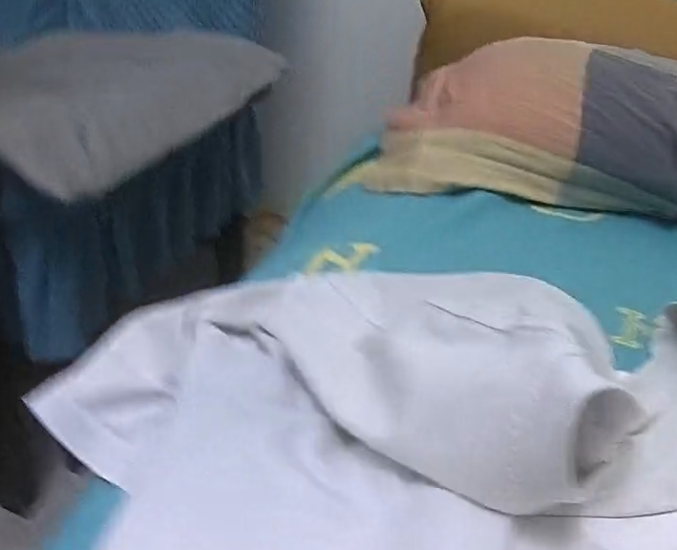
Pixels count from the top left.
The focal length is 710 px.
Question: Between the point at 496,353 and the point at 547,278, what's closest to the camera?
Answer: The point at 496,353.

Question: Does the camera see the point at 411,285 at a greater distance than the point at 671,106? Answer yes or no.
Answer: No.

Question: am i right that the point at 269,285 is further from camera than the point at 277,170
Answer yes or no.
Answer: No.

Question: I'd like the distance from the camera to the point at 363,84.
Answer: 104.3 cm.

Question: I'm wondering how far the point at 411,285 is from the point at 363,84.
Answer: 75.9 cm.

